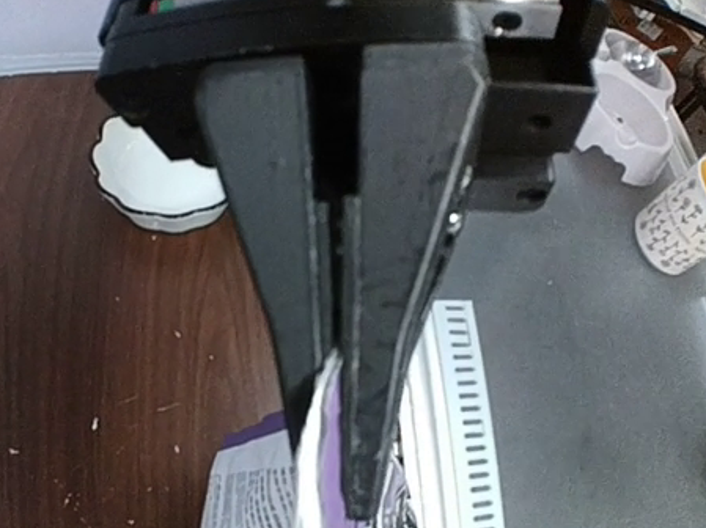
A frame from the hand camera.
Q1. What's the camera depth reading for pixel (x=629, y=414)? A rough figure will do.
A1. 0.45 meters

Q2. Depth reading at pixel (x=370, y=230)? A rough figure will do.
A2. 0.08 meters

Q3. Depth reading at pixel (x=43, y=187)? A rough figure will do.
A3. 0.42 meters

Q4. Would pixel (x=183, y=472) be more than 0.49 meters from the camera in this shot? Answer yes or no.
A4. no

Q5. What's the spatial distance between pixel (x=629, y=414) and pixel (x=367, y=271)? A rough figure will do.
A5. 0.48 meters

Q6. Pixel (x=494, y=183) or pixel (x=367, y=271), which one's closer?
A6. pixel (x=367, y=271)

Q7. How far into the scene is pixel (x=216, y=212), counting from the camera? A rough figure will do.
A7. 0.42 meters

